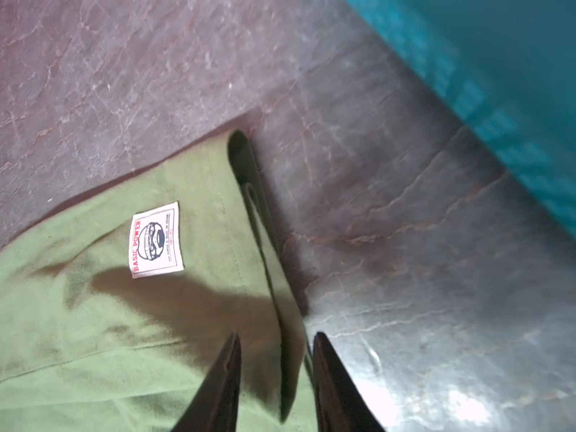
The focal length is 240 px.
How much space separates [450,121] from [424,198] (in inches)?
1.32

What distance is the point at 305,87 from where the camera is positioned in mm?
131

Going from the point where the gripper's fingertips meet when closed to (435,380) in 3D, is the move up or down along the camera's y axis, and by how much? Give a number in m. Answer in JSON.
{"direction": "down", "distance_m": 0.022}

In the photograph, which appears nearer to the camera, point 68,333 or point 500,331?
point 500,331

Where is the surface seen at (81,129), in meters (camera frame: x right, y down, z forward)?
(-0.172, -0.067, 0.189)

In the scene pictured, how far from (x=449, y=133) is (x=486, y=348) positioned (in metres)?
0.088

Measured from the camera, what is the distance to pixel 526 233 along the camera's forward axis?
10.5 cm

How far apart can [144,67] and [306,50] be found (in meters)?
0.120

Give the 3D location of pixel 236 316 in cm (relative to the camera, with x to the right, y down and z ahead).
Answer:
(-2.9, 5.2, 13.4)

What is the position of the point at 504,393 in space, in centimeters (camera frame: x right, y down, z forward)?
(9.0, 6.9, 10.9)

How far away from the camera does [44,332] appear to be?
0.173m

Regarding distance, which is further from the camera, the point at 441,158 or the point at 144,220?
the point at 144,220

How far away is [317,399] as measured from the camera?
0.087 metres

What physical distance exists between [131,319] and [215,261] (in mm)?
65

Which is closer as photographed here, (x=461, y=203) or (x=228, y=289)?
(x=461, y=203)

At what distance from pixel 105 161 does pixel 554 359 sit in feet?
0.907

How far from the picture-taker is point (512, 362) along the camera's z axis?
0.108 metres

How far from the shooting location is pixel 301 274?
0.134 metres

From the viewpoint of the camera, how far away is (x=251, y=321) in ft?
0.430

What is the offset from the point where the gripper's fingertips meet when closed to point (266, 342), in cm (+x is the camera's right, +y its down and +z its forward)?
(-0.4, 1.4, 3.2)

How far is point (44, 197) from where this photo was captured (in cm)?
20.7

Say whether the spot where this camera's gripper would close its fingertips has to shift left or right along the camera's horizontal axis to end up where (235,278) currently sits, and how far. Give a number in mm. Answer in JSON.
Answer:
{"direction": "left", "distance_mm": 22}

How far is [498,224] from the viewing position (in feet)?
0.354

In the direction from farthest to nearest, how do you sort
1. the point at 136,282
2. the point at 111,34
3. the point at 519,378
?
the point at 111,34 → the point at 136,282 → the point at 519,378

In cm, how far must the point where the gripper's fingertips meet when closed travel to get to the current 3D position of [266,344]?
3.5

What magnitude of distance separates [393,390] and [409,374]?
0.036ft

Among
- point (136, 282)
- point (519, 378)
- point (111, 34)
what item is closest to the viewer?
point (519, 378)
